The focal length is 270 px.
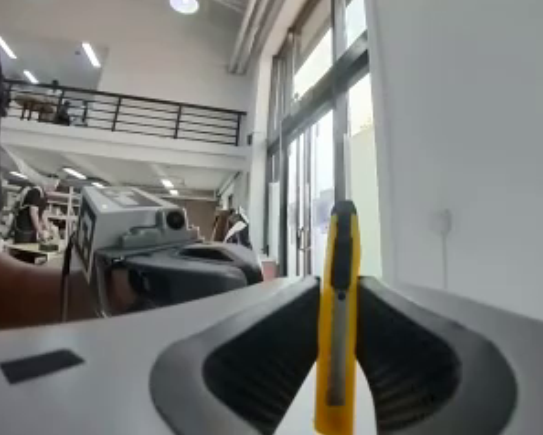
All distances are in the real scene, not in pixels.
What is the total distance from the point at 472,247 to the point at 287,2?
14.831 feet

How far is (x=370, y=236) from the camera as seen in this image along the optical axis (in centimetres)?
214.7

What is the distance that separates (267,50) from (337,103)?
3401 mm

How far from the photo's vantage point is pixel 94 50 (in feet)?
20.08

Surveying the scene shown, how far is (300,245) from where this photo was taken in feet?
10.99

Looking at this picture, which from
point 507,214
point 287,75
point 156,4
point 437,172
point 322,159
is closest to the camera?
point 507,214

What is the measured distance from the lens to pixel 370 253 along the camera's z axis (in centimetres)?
215.8

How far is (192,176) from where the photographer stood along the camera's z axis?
23.723ft

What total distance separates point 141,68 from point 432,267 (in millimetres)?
6815

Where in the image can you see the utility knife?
[333, 306]

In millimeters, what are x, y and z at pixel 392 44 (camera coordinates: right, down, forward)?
(666, -972, 1256)

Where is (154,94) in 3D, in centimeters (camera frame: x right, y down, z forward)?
(-270.8, -257.4, 570.6)

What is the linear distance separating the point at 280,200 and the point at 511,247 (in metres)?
3.50

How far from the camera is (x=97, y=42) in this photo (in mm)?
5399

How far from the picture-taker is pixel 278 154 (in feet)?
15.23

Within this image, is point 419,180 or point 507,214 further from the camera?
point 419,180

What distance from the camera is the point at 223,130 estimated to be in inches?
237.45

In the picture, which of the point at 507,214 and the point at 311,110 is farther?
the point at 311,110
